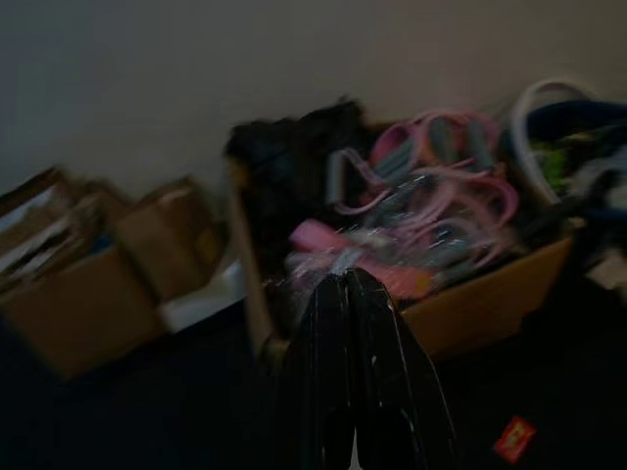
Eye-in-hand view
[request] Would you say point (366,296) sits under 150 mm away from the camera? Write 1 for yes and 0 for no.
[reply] 1
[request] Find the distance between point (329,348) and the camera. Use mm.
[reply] I'd say 73 mm.
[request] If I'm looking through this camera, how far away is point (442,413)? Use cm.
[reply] That's 6.3 cm.
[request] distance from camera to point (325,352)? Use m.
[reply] It's about 0.072 m away.
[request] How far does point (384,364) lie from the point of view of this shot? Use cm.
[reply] About 6.9 cm.
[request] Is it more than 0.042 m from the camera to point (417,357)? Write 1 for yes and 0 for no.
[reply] 1
